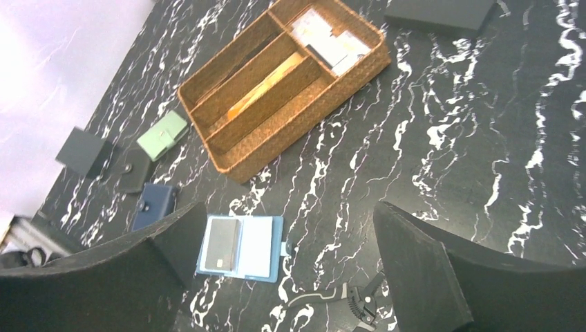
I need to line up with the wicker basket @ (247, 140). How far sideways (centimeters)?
About 8 centimeters left, I think.
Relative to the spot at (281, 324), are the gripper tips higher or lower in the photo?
In the photo, the gripper tips appear higher than the spot at (281, 324).
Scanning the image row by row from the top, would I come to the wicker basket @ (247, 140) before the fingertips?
Yes.
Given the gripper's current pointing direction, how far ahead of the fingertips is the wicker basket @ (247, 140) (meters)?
Approximately 0.34 meters.
